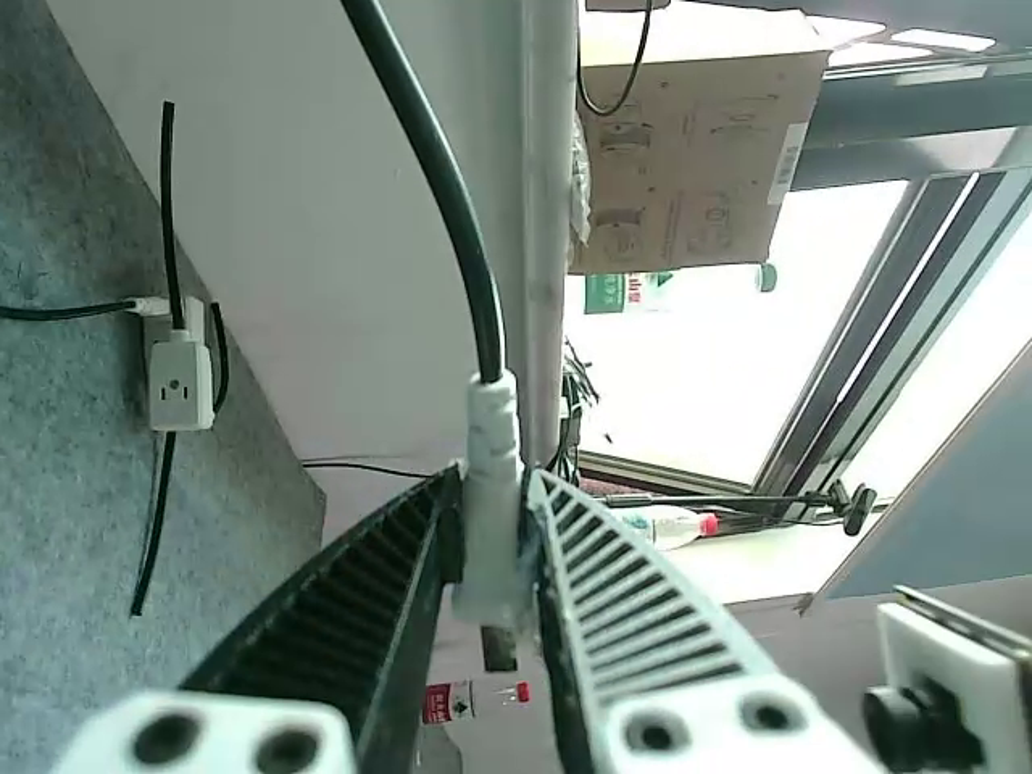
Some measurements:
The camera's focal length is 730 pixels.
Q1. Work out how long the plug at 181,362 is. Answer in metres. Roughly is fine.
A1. About 0.06 metres.

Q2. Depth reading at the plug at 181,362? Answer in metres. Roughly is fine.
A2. About 0.41 metres.

